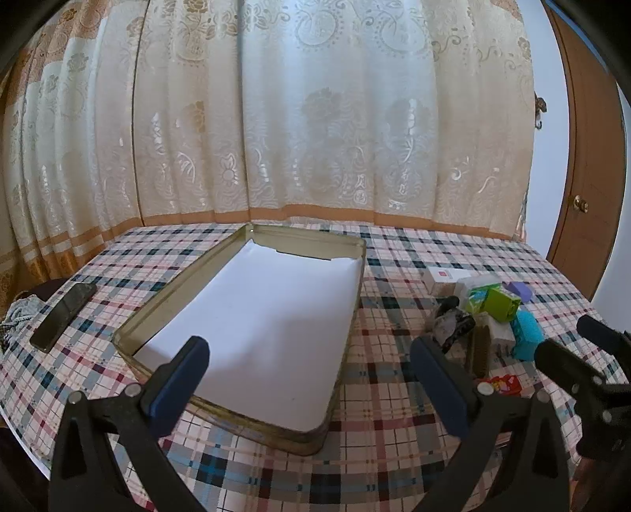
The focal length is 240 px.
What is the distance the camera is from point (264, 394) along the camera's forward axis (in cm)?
18.1

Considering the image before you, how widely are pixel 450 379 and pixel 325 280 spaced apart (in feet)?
0.87

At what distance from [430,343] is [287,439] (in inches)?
3.97

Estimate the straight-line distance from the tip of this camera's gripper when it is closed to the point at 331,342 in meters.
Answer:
0.12

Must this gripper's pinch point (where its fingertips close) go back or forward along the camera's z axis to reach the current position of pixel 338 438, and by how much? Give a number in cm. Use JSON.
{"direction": "forward", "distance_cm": 2.1}

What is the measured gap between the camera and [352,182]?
0.49 meters

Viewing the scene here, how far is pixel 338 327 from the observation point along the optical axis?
0.838 feet

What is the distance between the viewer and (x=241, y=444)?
14.4cm

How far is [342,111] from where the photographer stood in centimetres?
40.1

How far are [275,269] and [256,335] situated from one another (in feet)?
0.42

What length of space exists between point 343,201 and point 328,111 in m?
0.20

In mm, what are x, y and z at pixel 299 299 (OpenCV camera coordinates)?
(-11, 37, 296)

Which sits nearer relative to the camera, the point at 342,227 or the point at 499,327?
the point at 499,327

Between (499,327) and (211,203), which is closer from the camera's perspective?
(499,327)

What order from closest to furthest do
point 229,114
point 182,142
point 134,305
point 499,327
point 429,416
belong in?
point 429,416 → point 499,327 → point 134,305 → point 229,114 → point 182,142

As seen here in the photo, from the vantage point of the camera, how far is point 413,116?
393 mm

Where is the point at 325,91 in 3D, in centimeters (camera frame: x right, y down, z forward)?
(3.5, -35.9, 38.8)

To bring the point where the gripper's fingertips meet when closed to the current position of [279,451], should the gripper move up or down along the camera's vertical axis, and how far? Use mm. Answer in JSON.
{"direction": "down", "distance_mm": 101}

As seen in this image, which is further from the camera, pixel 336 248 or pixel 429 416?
pixel 336 248

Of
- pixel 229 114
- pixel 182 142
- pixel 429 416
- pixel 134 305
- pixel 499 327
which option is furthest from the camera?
pixel 182 142

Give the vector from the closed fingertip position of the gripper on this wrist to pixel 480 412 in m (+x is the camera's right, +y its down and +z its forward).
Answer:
(0.053, 0.010, -0.080)

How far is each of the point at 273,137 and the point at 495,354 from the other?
528 mm

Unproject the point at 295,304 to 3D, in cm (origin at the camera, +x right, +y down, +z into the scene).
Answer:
(-1.5, 4.2, 28.8)

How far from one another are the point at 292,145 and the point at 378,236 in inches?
10.54

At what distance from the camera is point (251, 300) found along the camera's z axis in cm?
28.8

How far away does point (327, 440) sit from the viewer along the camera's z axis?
0.15 m

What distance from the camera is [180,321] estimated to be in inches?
9.59
